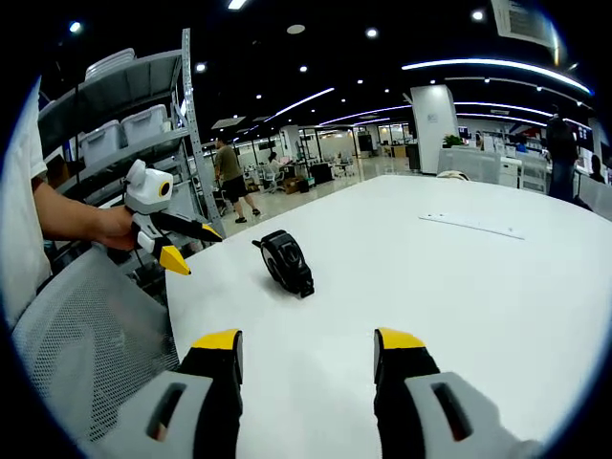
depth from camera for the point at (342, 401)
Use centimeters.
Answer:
Depth: 13.9 cm.
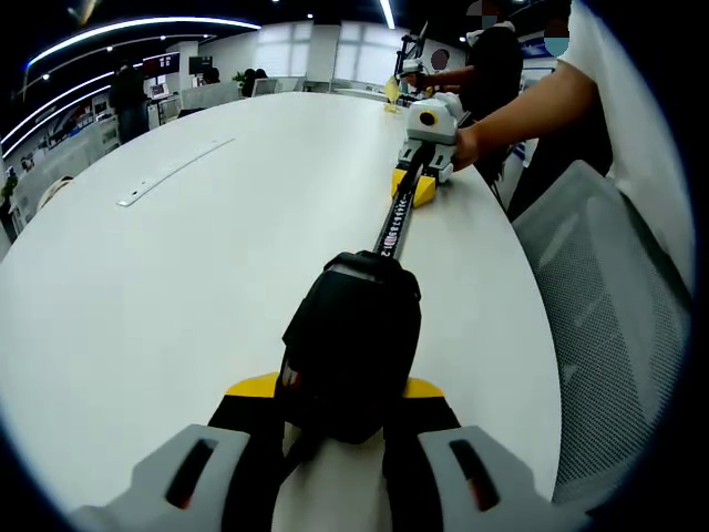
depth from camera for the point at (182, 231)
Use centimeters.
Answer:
Depth: 20.2 cm.
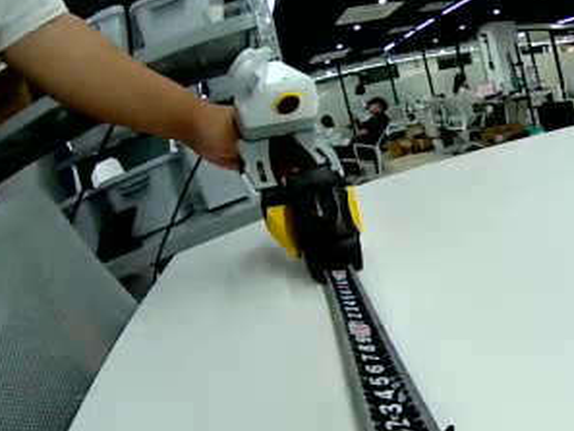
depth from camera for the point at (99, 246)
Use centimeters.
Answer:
Depth: 138.2 cm.
